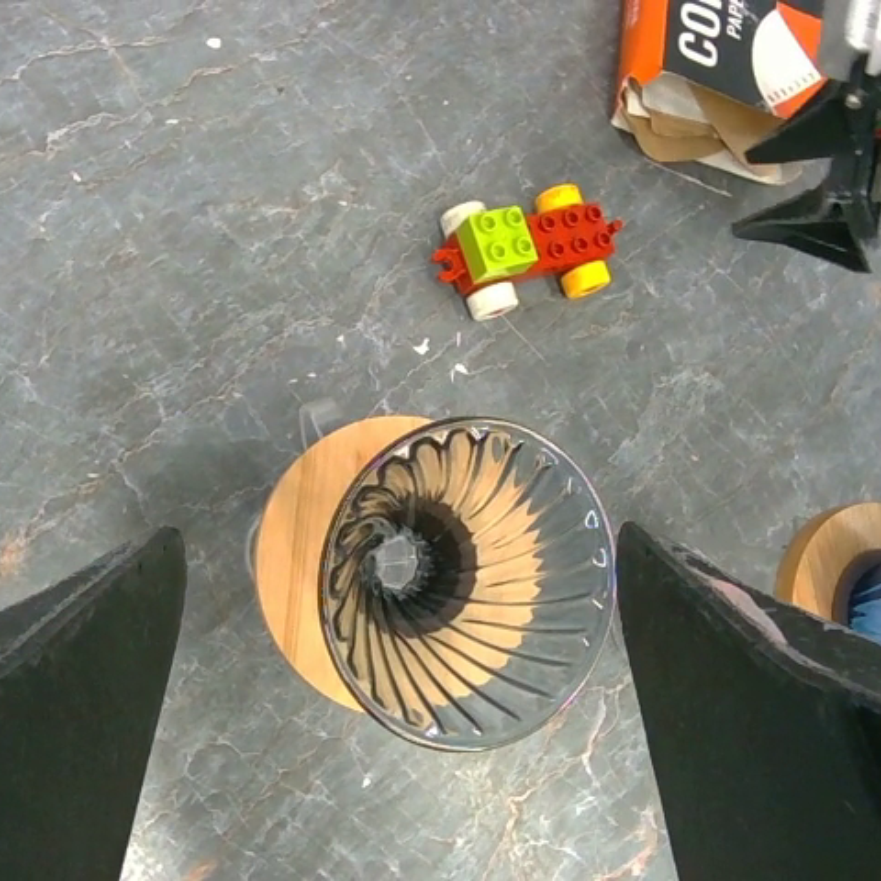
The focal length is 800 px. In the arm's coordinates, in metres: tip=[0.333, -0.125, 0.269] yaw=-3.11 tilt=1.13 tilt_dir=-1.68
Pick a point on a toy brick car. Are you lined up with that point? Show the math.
Toy brick car: at (511, 246)
Spot straight below the gripper: (277, 584)
Offset right in the image: about 0.124 m
Offset up in the image: about 0.178 m
Image right, in the arm's axes = (cos(yaw), sin(yaw)) = (cos(-3.11), sin(-3.11)) = (-1.000, -0.032)
Image up, in the arm's axes = (-sin(yaw), cos(yaw)) = (0.032, -1.000)
Move = offset right * image right + offset up * image up = 0.124 * (-1.000, -0.032) + 0.178 * (0.032, -1.000) = (-0.118, -0.182) m
New position = tip + move = (0.333, -0.125) + (-0.118, -0.182) = (0.215, -0.307) m
Length of the move = sqrt((-0.118)^2 + (-0.182)^2) = 0.217 m
Lined up (within 0.02 m)? 0.217 >= 0.02, so no
